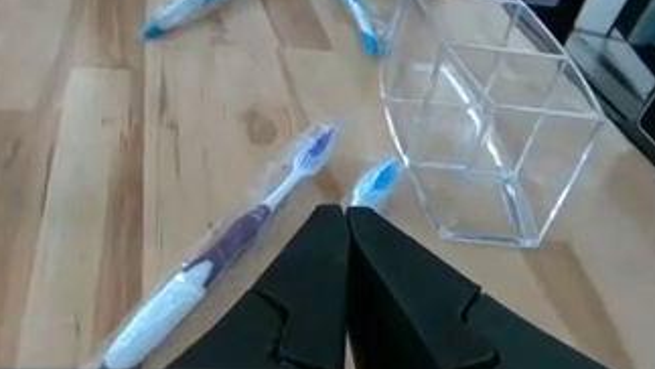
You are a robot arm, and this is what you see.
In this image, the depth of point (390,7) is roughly 55.6cm.
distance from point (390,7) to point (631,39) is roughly 271.7cm
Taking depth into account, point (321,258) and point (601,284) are 29.2cm apart.
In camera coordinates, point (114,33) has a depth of 43.8cm.
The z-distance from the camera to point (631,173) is 42.2cm.
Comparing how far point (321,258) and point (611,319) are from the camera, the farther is point (611,319).
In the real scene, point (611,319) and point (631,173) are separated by 13.4cm, point to point.
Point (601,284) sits 34.0cm from the camera.
